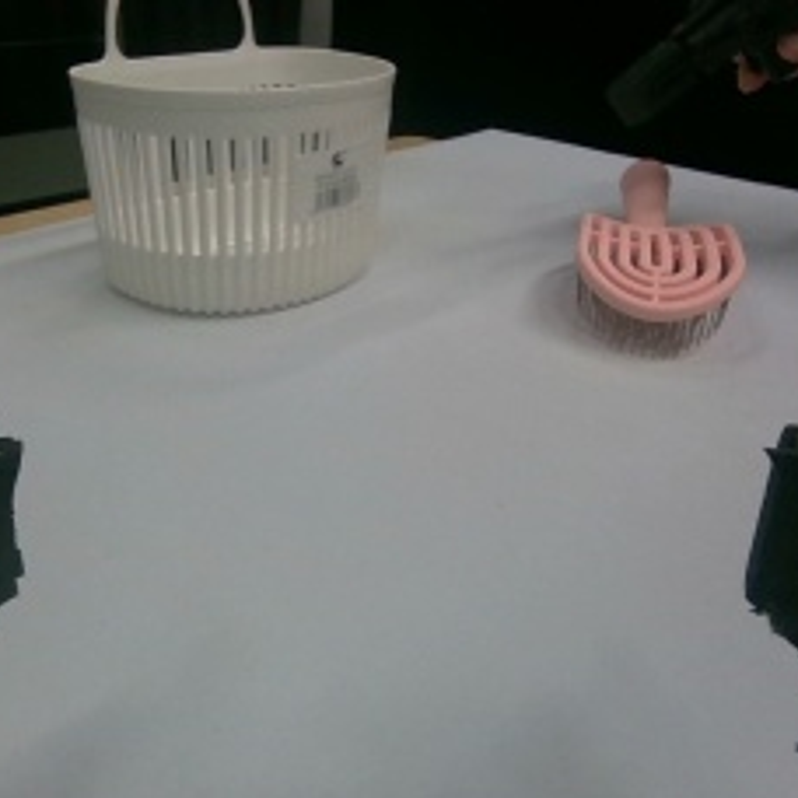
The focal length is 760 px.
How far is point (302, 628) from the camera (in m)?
0.201
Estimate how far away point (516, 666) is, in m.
0.192
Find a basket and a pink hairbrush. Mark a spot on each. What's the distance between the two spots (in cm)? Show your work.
Basket: pixel (236, 134), depth: about 31.3 cm
Pink hairbrush: pixel (656, 271), depth: about 34.4 cm
Difference across the image: about 19.5 cm
Depth difference = 34.4 - 31.3 = 3.1 cm
Distance = sqrt(difference across the image^2 + depth difference^2) = sqrt(19.5^2 + 3.1^2) = 19.7 cm
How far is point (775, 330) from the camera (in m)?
0.364
